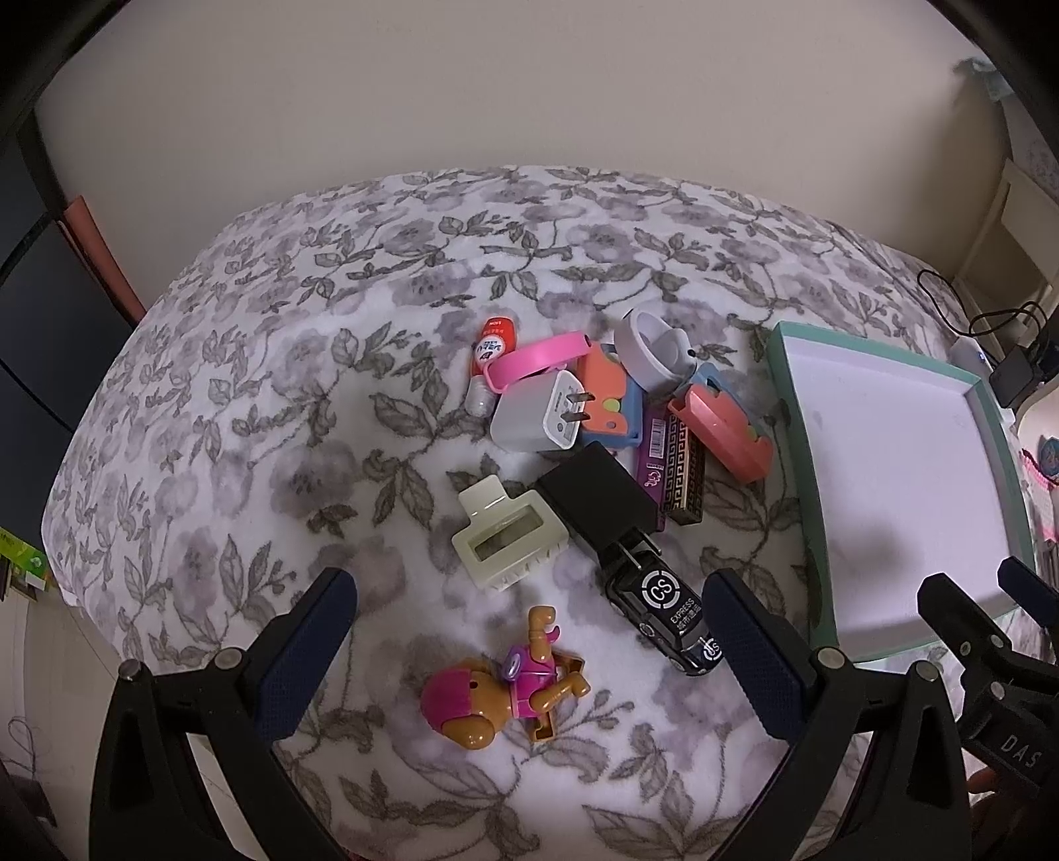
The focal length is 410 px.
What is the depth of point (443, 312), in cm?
30.7
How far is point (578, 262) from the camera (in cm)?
32.5
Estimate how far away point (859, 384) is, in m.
0.244
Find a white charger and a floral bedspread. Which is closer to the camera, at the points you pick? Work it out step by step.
White charger: at (538, 414), depth ≈ 21.0 cm
Floral bedspread: at (277, 428), depth ≈ 26.9 cm
Depths: 21.0 < 26.9
Closer to the camera: white charger
